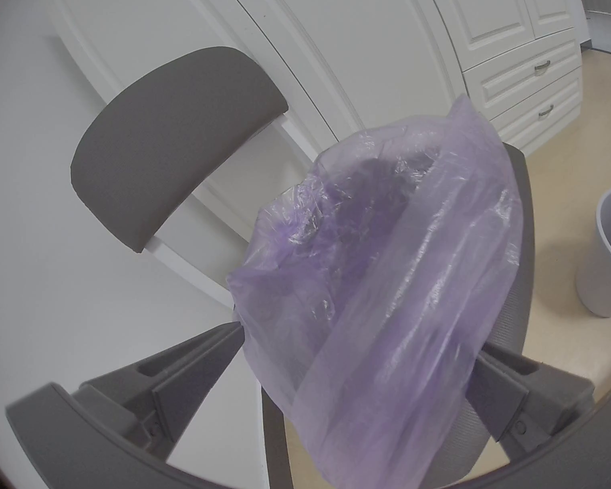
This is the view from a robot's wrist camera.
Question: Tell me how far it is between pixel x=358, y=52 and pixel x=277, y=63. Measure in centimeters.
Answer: Around 18 cm, point to point.

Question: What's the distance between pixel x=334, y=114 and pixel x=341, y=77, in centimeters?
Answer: About 9 cm apart.

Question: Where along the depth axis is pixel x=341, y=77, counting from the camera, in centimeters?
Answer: Somewhere near 37 cm.

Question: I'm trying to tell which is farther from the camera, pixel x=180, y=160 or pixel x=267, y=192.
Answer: That would be pixel x=267, y=192.

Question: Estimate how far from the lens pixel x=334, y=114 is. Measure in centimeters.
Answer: That's 43 cm.

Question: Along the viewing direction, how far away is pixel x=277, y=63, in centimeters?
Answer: Close to 35 cm.

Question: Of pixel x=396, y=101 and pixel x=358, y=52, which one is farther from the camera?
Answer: Pixel x=396, y=101 lies farther out.

